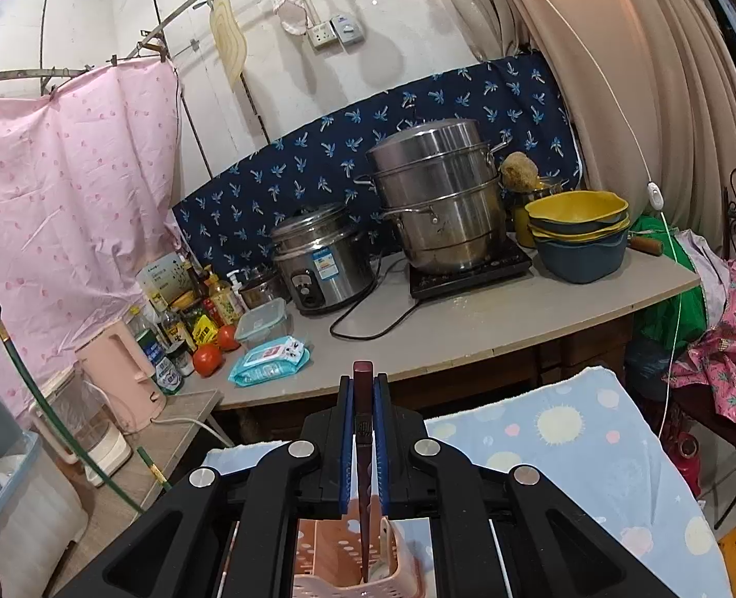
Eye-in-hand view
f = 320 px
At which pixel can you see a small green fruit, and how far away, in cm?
I can't tell, because I don't see any small green fruit.
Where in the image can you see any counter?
column 466, row 332
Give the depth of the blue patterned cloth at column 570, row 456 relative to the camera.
The blue patterned cloth at column 570, row 456 sits about 28.5 centimetres away.
